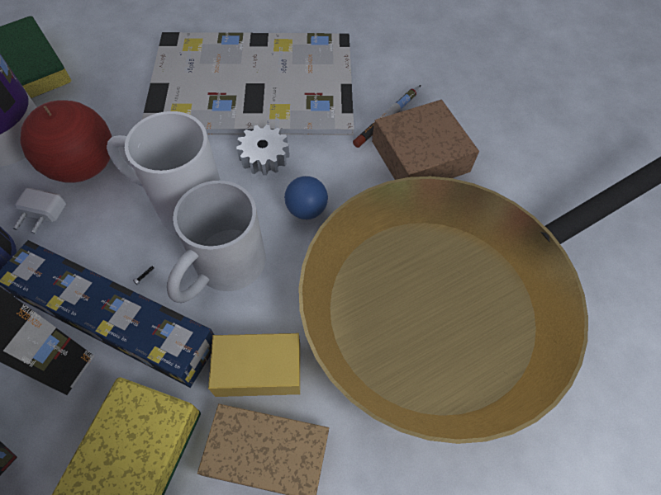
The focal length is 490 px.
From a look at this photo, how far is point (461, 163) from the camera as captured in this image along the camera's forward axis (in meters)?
0.51

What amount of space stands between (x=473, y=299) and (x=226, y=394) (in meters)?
0.23

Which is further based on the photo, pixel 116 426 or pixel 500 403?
pixel 500 403

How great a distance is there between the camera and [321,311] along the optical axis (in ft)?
1.41

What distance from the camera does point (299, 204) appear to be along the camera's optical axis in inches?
18.31

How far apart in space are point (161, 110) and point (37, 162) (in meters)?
0.14

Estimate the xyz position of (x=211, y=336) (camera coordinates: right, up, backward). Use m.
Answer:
(-0.099, -0.074, -0.409)

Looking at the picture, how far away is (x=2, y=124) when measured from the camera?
488 millimetres

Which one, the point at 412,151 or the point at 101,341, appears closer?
the point at 101,341

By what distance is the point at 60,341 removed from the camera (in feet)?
1.23

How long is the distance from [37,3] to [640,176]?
752mm

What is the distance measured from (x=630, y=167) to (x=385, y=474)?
41.9 centimetres

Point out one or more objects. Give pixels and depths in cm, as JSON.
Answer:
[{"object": "pan", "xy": [451, 304], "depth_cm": 45.0}, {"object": "pen", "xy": [389, 110], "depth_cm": 55.8}, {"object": "gear", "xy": [263, 149], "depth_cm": 51.7}, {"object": "box", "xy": [424, 143], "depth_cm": 50.3}]

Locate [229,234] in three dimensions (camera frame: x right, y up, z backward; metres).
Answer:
(-0.099, 0.013, -0.482)

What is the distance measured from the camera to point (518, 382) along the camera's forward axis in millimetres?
416

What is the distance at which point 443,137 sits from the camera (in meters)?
0.51

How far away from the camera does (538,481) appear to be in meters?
0.38

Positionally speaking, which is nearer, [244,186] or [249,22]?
[244,186]
